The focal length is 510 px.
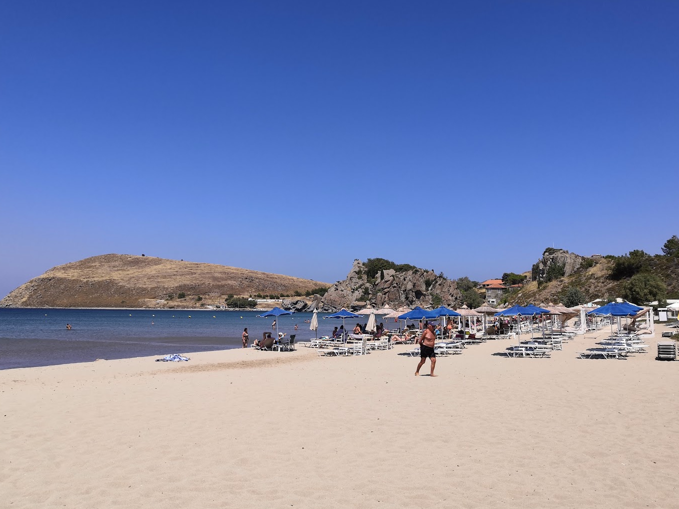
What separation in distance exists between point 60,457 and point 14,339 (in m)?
34.9

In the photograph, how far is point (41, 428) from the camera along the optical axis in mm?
7681

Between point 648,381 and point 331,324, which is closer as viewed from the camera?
point 648,381

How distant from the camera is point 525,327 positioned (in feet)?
116

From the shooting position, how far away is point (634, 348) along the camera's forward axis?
17354mm

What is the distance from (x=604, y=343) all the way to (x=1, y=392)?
19.0m

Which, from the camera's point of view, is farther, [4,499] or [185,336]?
[185,336]

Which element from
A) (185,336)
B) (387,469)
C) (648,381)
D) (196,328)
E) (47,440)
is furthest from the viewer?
(196,328)

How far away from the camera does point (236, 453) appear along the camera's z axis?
634 centimetres

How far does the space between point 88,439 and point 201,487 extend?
2759mm

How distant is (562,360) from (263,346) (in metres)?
13.9

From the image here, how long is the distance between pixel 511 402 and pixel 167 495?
659 cm

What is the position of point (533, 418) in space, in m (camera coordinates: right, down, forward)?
(3.11, 2.64, 8.04)

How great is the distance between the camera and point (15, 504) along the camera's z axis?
4842 millimetres

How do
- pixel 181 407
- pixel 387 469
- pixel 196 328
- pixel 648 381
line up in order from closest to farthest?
pixel 387 469 < pixel 181 407 < pixel 648 381 < pixel 196 328

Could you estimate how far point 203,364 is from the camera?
18768 millimetres

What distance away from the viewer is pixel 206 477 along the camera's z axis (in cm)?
549

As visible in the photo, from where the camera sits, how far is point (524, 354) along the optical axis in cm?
1758

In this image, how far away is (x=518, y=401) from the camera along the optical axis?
31.0ft

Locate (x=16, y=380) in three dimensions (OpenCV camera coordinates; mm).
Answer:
(-9063, 3547, 14247)

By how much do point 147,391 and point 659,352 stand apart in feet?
48.5

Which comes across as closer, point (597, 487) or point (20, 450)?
point (597, 487)

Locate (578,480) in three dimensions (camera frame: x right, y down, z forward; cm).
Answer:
(254, 241, 529)
